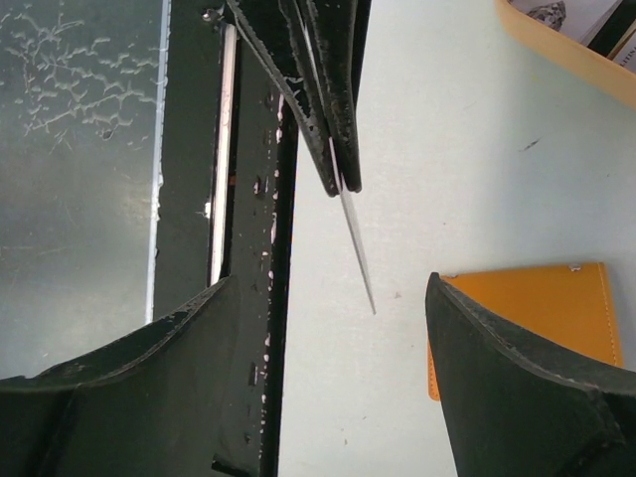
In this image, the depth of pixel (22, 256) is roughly 0.47 metres.
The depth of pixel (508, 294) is 0.26 metres.
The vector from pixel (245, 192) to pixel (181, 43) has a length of 0.15 metres.
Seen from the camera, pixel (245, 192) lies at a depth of 0.35 metres.
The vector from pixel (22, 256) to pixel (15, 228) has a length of 0.03 metres.
